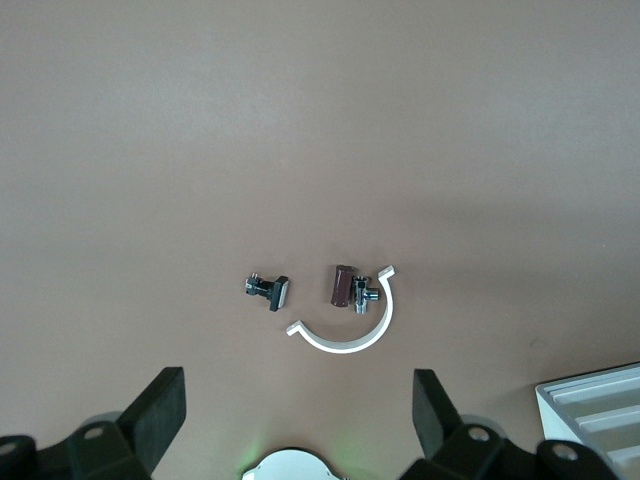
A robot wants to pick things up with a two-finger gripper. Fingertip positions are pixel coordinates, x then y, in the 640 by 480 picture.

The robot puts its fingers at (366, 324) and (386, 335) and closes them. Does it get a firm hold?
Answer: Yes

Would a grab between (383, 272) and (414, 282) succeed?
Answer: No

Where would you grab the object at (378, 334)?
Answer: [[359, 326], [388, 337]]

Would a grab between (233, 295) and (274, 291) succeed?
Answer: No

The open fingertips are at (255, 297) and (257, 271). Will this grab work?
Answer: Yes

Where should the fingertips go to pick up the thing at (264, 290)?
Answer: [[243, 284], [293, 285]]

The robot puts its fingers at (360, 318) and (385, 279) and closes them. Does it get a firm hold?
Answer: No

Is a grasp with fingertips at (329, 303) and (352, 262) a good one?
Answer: Yes

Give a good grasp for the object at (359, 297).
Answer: [[349, 261], [352, 314]]

